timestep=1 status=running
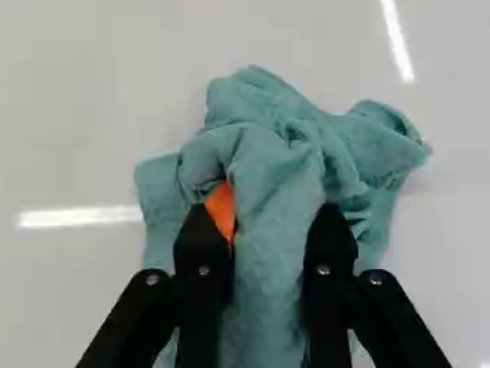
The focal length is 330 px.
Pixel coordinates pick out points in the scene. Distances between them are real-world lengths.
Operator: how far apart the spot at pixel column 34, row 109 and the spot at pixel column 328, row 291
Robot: 0.245 meters
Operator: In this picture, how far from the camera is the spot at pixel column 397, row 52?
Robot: 0.241 meters
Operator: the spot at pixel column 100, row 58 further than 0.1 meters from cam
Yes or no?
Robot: Yes
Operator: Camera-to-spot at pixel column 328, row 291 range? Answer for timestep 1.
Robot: 0.124 meters
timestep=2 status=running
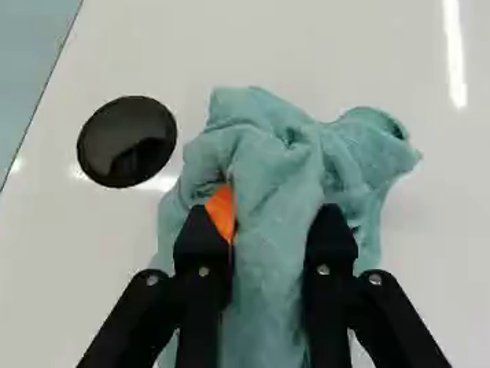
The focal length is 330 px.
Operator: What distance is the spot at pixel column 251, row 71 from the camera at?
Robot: 0.308 meters
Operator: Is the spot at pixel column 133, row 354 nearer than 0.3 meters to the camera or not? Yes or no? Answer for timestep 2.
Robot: Yes
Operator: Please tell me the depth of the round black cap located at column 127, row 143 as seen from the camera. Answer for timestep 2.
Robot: 0.293 meters
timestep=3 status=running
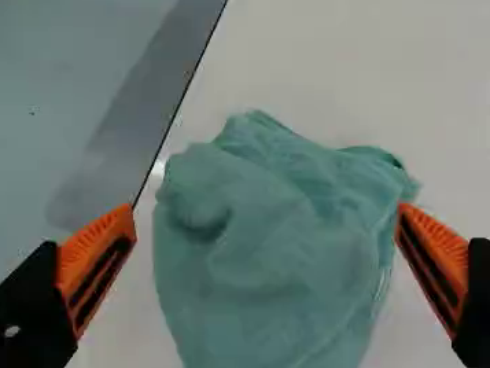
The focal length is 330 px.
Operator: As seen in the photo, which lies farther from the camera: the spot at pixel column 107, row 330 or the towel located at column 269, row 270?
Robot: The spot at pixel column 107, row 330
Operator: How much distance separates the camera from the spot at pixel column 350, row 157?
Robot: 0.244 meters
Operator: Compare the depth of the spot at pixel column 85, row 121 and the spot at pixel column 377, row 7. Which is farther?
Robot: The spot at pixel column 85, row 121
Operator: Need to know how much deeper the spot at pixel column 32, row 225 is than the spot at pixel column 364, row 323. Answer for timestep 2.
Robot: 0.148 meters
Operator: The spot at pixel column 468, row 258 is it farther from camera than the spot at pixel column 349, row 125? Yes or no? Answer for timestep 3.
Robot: No
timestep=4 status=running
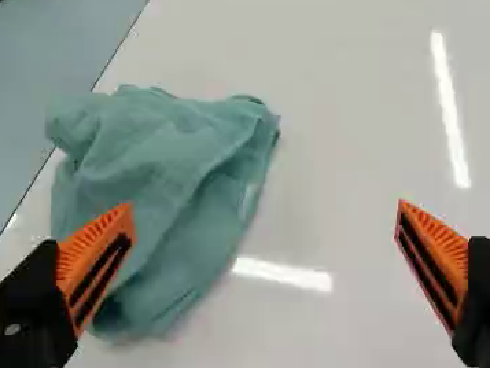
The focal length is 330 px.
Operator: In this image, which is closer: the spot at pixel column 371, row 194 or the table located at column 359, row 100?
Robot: The spot at pixel column 371, row 194
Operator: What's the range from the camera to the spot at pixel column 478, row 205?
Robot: 0.273 meters
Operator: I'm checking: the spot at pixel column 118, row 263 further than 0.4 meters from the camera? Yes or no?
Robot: No
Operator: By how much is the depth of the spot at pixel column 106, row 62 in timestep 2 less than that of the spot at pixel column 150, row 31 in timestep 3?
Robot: 0.980 meters
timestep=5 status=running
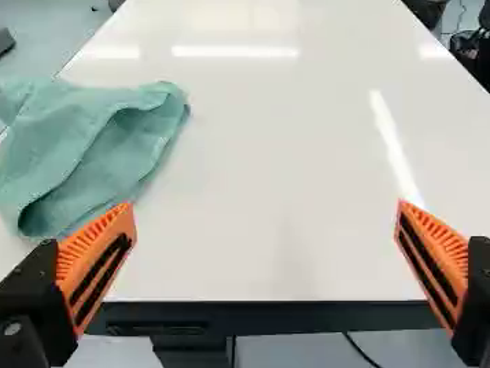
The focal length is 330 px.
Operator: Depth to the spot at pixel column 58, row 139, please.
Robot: 0.284 meters
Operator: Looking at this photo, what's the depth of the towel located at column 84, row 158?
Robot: 0.287 meters
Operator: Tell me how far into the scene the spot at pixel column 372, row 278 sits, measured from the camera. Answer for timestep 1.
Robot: 0.128 meters
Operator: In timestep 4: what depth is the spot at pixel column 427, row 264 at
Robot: 0.147 meters
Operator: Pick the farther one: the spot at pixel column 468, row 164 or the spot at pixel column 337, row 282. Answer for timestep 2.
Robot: The spot at pixel column 468, row 164
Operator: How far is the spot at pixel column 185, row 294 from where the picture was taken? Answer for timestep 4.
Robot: 0.228 meters
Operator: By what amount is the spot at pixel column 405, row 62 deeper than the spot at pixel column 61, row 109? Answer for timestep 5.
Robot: 0.187 meters
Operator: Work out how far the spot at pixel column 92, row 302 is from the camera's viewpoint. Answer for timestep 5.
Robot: 0.152 meters
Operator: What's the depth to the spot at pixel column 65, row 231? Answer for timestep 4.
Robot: 0.245 meters
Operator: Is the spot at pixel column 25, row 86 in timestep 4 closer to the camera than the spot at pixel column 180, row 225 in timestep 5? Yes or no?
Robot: No
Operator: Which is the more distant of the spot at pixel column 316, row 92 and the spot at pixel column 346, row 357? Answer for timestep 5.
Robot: The spot at pixel column 346, row 357
